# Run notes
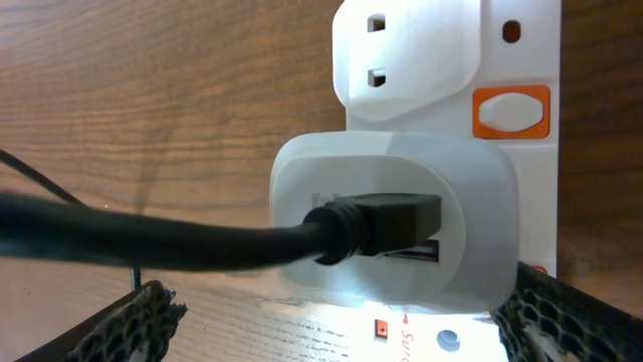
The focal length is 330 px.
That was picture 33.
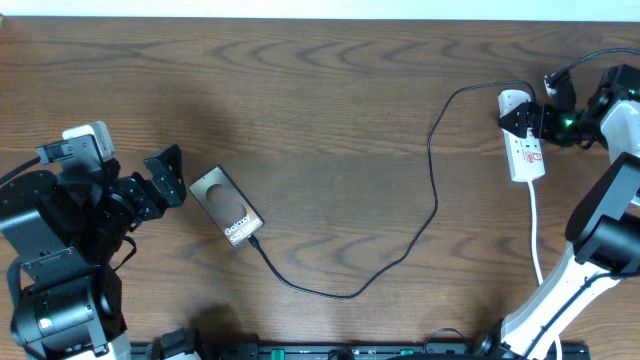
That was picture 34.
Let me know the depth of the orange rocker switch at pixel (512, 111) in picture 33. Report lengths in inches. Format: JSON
{"answer_in": 3.9}

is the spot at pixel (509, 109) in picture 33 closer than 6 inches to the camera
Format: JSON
{"answer": true}

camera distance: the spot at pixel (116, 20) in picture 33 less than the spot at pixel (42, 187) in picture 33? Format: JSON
{"answer": true}

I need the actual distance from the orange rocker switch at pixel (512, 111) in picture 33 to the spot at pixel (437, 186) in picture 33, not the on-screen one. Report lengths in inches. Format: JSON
{"answer_in": 1.8}

